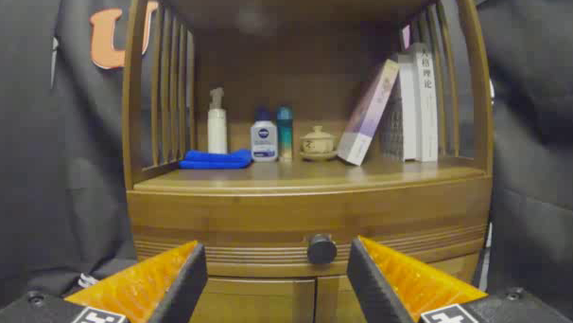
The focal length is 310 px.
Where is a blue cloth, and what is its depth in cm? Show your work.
Pixel: (199, 160)
Edges: (182, 160), (250, 159)
Size in the image = sqrt((250 - 182)^2 + (160 - 159)^2) = 68 px
True size ≈ 14.0 cm
Distance from the camera = focal length * true size / size in the image = 310 * 14.0 / 68 = 63.8 cm
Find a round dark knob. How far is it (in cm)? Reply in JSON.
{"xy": [321, 248], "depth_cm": 34.2}
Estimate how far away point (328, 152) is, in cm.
66.9
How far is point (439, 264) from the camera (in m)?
0.368
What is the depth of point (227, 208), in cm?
38.6
